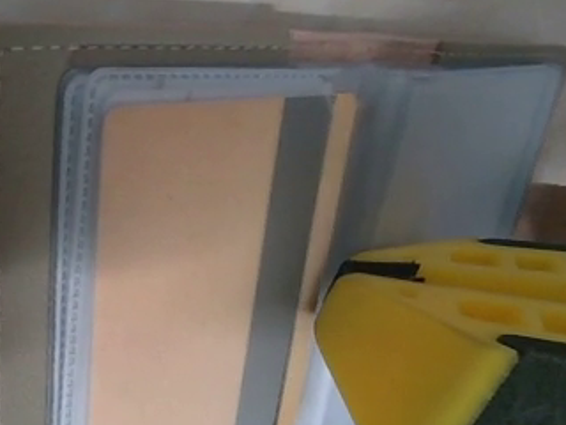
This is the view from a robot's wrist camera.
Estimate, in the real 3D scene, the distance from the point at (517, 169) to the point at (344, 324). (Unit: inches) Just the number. 3.4
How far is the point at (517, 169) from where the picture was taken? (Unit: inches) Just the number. 7.9
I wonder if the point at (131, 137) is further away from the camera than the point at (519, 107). No
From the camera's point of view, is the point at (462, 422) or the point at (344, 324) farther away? point at (344, 324)
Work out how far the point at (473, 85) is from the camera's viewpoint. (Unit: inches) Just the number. 6.7
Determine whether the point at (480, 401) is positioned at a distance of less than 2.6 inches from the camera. No
